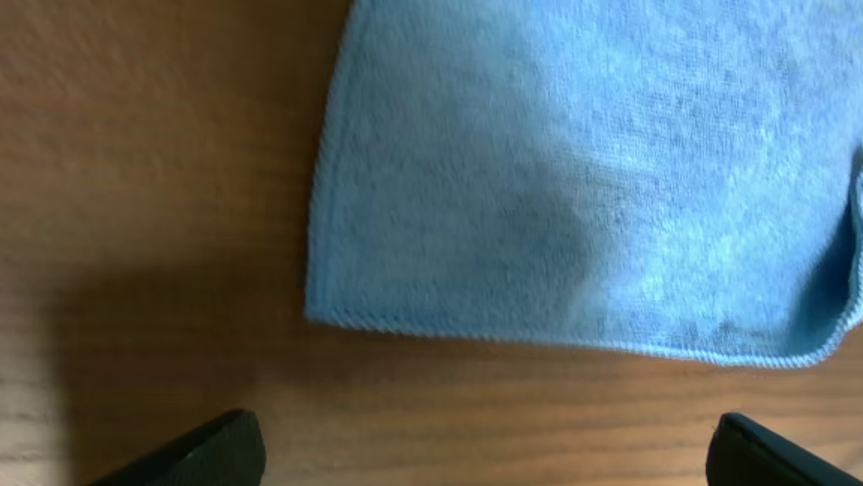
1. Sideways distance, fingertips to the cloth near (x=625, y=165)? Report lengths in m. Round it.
0.05 m to the right
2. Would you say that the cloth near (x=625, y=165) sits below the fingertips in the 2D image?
no
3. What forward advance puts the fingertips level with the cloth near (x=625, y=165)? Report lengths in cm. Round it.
approx. 9 cm
